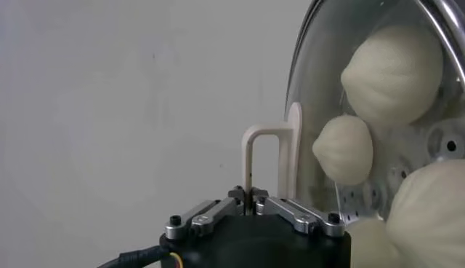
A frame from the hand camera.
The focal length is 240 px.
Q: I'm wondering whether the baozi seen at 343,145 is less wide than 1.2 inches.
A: No
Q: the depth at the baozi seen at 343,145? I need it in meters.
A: Close to 0.242 meters.
